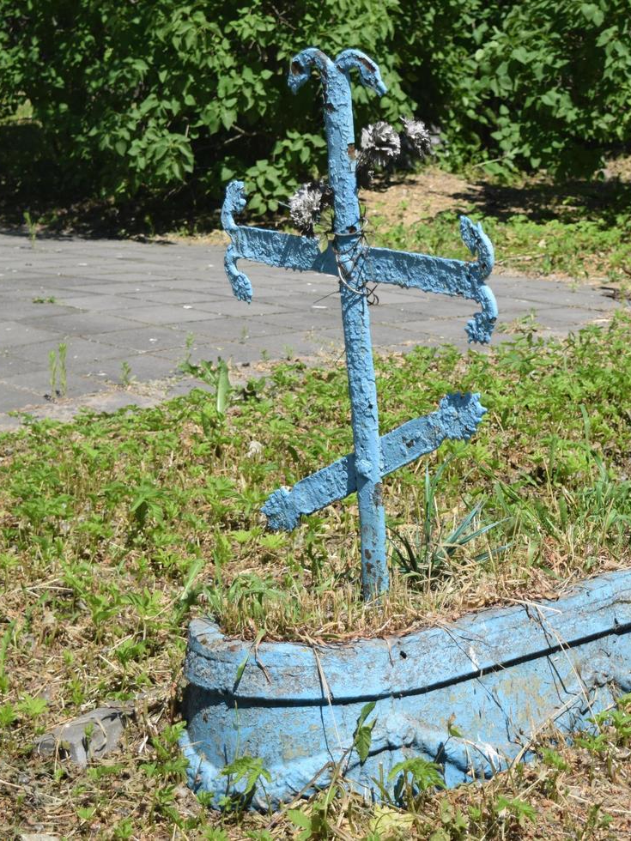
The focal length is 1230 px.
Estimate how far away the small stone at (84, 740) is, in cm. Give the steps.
Edge pixels: (39, 753), (131, 707)
True size: about 24.8 cm
Apparent size = sqrt((131 - 39)^2 + (753 - 707)^2) = 103 px
Depth = focal length * true size / apparent size = 1230 * 24.8 / 103 = 296.2 cm
